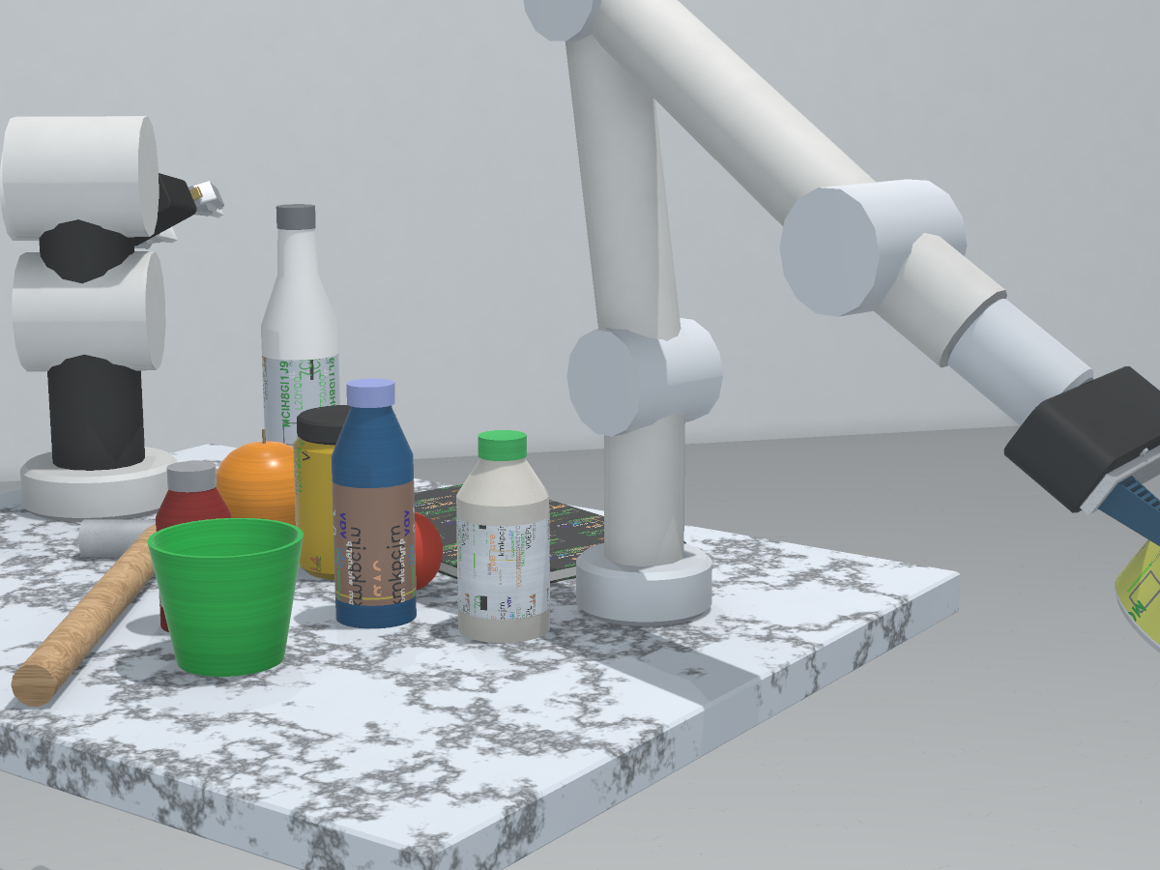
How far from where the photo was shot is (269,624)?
116.8 centimetres

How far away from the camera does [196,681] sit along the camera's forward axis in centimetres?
115.9

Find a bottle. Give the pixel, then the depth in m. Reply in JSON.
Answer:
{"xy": [373, 512], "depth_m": 1.241}

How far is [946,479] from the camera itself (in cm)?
474.3

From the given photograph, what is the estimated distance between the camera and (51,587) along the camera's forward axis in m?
1.35

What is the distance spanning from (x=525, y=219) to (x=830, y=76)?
857 mm

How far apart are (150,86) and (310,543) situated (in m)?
3.49

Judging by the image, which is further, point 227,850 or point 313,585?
point 227,850

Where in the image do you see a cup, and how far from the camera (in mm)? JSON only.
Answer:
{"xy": [227, 593], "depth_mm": 1148}

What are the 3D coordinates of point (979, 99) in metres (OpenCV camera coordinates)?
(1.026, -0.862, 5.135)

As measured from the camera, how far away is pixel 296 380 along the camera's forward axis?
1.55 metres

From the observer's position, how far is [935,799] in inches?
111.62

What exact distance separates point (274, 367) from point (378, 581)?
352 mm

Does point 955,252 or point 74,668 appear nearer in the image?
point 955,252

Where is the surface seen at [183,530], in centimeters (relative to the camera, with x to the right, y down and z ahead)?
(-24.0, 5.8, 121.1)

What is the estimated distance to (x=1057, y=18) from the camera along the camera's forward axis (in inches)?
202.37

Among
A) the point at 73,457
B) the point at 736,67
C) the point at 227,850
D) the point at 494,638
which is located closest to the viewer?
the point at 736,67

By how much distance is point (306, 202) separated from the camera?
188.21 inches

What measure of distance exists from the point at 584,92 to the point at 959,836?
68.29 inches
